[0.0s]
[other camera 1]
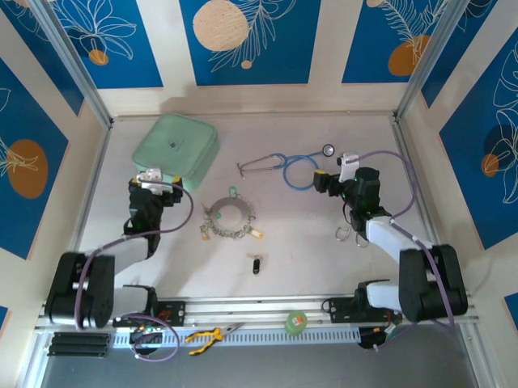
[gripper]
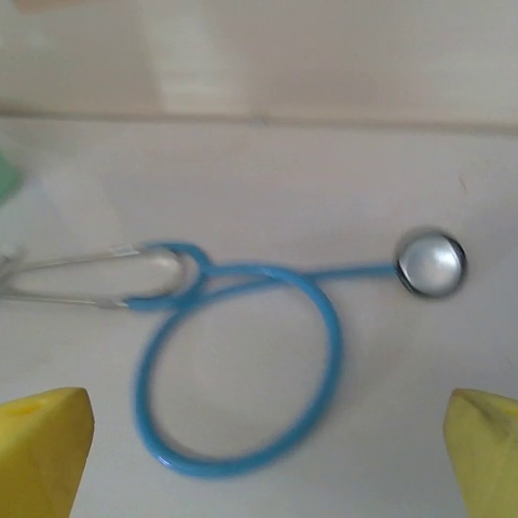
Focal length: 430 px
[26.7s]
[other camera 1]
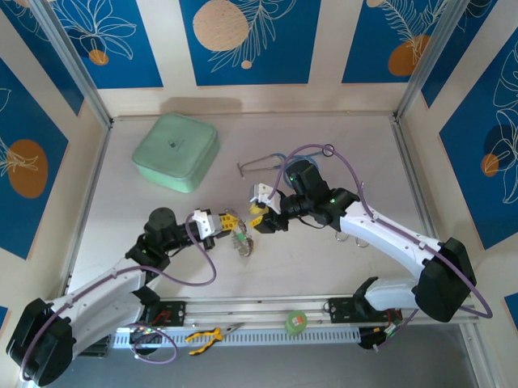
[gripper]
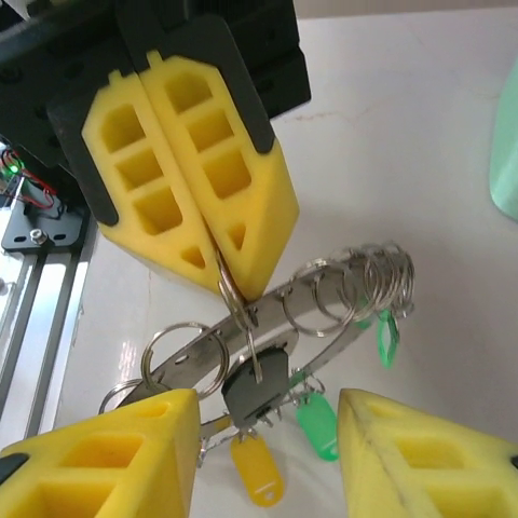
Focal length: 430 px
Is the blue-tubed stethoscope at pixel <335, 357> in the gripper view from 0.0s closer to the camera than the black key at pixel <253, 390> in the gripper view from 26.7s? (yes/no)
no
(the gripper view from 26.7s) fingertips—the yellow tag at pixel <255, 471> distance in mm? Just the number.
190
